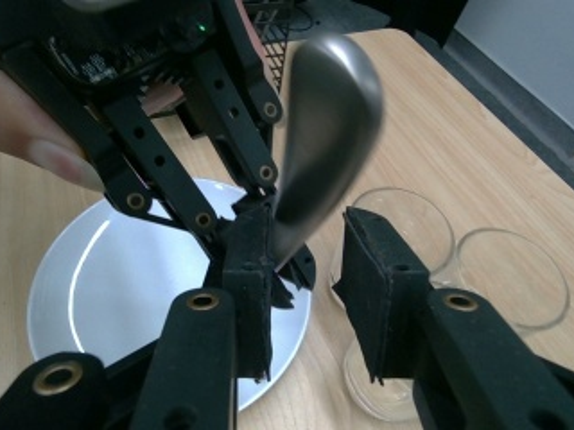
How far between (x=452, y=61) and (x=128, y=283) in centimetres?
174.6

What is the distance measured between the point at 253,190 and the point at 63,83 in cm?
7.3

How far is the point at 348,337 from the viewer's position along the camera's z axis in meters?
0.303

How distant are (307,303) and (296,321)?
16 millimetres

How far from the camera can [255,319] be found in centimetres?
7.1

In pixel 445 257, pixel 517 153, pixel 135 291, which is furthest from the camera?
pixel 517 153

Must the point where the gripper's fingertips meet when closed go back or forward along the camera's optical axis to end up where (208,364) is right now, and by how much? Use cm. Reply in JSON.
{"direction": "back", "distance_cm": 5.9}

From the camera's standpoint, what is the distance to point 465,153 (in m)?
0.448

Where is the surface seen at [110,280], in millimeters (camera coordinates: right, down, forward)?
(-137, 51, 297)

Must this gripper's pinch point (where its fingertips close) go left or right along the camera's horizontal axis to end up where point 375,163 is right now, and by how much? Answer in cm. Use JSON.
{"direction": "right", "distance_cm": 9.0}

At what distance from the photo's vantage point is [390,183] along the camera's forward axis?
0.405m

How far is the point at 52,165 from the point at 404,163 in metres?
0.373

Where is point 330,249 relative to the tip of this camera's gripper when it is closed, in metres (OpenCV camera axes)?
(0.034, 0.025, 0.236)

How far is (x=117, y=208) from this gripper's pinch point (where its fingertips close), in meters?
0.059

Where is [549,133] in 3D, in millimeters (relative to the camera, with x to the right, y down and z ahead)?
(959, -299, 1448)

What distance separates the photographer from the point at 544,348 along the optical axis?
1.046ft

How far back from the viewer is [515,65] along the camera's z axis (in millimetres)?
1514

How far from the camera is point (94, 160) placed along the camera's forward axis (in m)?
0.110

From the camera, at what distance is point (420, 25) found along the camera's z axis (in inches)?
59.65

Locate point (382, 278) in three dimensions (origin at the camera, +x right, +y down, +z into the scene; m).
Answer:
(0.018, 0.012, 0.073)

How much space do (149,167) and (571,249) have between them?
414 mm

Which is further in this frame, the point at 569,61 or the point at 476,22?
the point at 476,22

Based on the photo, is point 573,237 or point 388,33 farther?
point 388,33

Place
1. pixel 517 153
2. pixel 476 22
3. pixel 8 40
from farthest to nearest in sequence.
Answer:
pixel 476 22
pixel 517 153
pixel 8 40

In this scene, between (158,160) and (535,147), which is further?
(535,147)

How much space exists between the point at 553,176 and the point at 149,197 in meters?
0.472

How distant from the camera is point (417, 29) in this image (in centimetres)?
153.3
